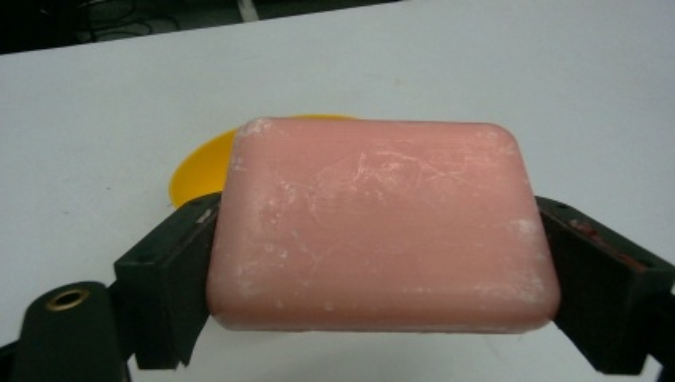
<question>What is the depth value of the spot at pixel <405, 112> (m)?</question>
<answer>0.285 metres.</answer>
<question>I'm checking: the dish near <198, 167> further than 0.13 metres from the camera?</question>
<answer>Yes.</answer>
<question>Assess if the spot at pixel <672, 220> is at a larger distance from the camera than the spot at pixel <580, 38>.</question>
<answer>No.</answer>
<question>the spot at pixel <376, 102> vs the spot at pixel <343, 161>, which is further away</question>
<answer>The spot at pixel <376, 102>.</answer>
